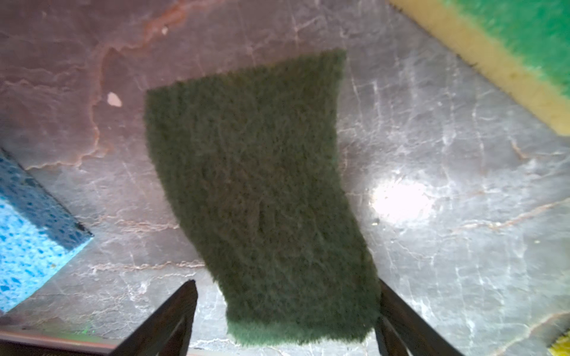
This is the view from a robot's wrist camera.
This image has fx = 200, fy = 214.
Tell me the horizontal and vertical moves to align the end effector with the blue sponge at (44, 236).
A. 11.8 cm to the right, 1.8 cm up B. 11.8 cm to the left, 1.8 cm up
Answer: B. 11.8 cm to the left, 1.8 cm up
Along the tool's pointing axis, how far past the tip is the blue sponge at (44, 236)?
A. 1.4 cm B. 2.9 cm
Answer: A. 1.4 cm
